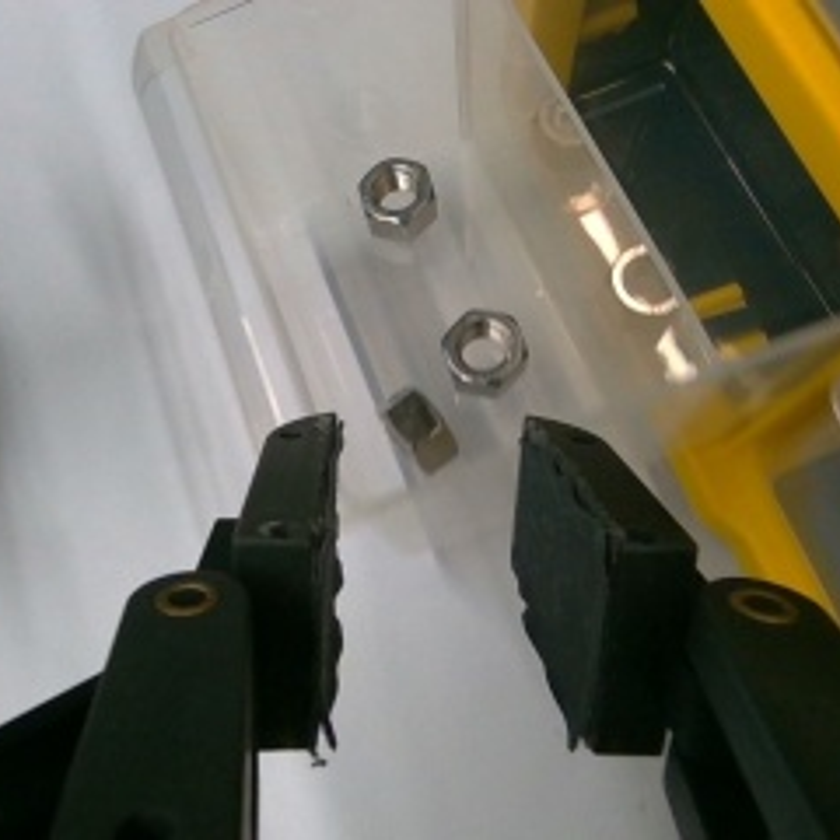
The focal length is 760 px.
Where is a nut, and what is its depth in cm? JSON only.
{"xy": [397, 190], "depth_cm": 23.0}
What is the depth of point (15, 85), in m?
0.30
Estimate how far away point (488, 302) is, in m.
0.25
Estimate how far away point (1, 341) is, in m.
0.27
